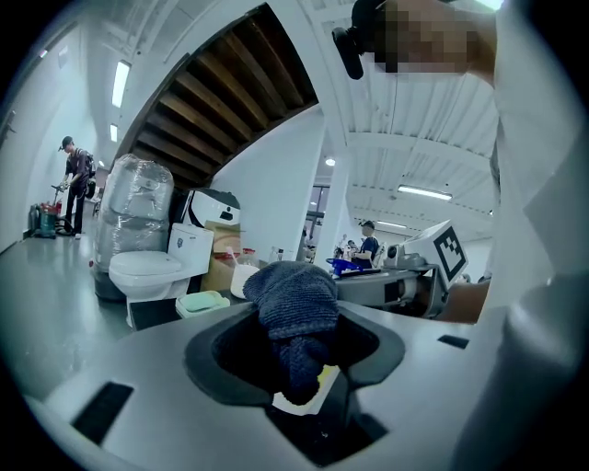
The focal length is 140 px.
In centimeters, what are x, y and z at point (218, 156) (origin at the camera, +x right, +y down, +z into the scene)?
(-109.1, -111.4, 169.1)

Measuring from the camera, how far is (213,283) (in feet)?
3.124

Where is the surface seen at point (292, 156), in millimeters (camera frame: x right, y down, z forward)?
(-31, -893, 1471)

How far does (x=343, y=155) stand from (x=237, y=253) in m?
2.169

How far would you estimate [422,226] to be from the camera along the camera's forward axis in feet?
12.277

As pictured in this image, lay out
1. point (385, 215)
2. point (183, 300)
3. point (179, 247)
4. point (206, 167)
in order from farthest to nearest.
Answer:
point (385, 215)
point (206, 167)
point (179, 247)
point (183, 300)

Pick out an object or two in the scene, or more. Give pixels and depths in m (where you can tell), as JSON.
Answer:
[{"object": "cloth", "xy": [293, 303], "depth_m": 0.074}, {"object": "white toilet", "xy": [152, 268]}]

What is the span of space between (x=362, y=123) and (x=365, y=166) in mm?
1087

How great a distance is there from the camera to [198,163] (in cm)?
164.2

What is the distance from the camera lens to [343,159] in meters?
2.112

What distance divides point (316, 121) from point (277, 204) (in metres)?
1.172

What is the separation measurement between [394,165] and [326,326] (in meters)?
3.138

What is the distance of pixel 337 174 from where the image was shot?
2.115 meters

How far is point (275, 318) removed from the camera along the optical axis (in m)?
0.071

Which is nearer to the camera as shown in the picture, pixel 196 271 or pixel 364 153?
pixel 196 271

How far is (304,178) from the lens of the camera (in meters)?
1.384

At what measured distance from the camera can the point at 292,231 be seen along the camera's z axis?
1356 millimetres

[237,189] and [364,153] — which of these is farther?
[364,153]
